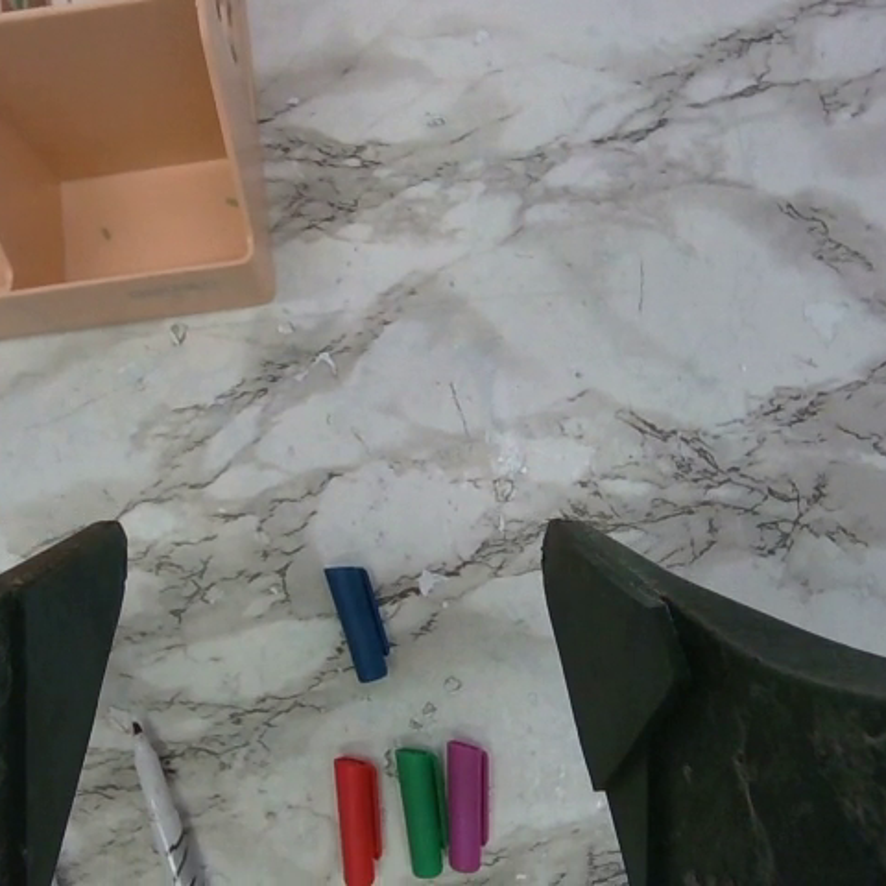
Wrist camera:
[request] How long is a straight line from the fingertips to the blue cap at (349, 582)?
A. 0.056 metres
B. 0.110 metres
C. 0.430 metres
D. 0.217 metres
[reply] B
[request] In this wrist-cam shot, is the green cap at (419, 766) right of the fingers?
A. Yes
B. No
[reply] A
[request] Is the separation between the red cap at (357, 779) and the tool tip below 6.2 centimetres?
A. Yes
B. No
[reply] B
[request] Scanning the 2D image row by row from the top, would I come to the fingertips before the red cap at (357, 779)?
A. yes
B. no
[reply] A
